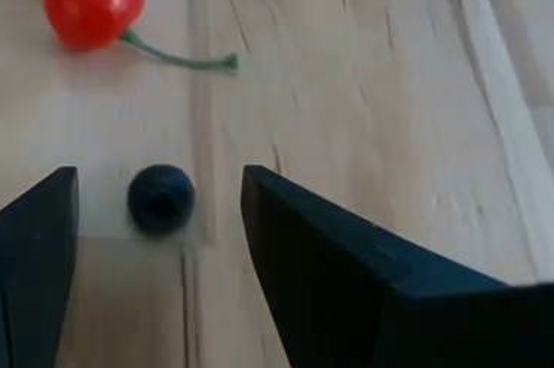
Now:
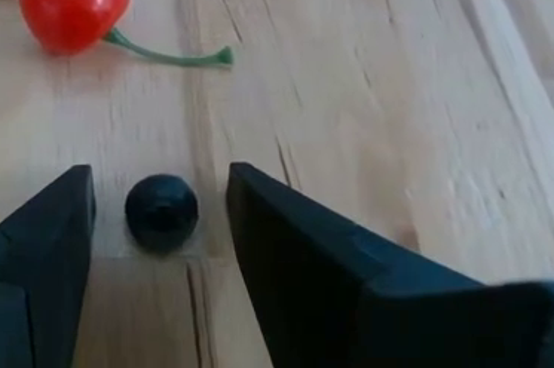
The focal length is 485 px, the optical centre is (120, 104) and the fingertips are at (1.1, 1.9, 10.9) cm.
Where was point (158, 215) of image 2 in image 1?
[158, 201]
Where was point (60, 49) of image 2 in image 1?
[78, 46]
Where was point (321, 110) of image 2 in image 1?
[318, 120]
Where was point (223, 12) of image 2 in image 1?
[232, 21]
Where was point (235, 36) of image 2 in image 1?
[242, 44]
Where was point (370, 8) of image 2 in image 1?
[371, 28]
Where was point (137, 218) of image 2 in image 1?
[138, 204]
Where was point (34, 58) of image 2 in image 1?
[53, 52]
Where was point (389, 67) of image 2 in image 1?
[385, 85]
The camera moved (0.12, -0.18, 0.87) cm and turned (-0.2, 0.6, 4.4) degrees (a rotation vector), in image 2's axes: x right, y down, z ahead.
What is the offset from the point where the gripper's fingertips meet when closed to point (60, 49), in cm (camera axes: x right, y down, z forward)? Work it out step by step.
Same point in image 1: (78, 46)
Lens distortion: small
Corrected for the turn = (78, 46) rotated by (0.2, -0.6, -4.4) degrees = (68, 48)
Parallax in x = 68 - 60 = 8 px, too small to triangulate
Depth by eye ~ 12.1 cm
Right of the camera = (x - centre x) * depth / focal length = (60 - 120) * 12.1 / 485 = -1.5 cm
Down from the camera = (y - centre y) * depth / focal length = (49 - 104) * 12.1 / 485 = -1.4 cm
From the fingertips = (right, down, depth) - fingertips = (-1.5, -1.4, 12.1) - (1.1, 1.9, 10.9) = (-2.6, -3.3, 1.2) cm
Between the fingers? no
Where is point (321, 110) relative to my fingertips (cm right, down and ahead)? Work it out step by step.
Same point in image 1: (318, 120)
Lens distortion: small
Corrected for the turn = (318, 120) rotated by (0.2, -0.6, -4.4) degrees = (313, 103)
Parallax in x = 313 - 321 = -8 px, too small to triangulate
Depth by eye ~ 12.5 cm
Right of the camera = (x - centre x) * depth / focal length = (321 - 120) * 12.5 / 485 = 5.2 cm
Down from the camera = (y - centre y) * depth / focal length = (110 - 104) * 12.5 / 485 = 0.2 cm
From the fingertips = (right, down, depth) - fingertips = (5.2, 0.2, 12.5) - (1.1, 1.9, 10.9) = (4.1, -1.7, 1.6) cm
Between the fingers? no
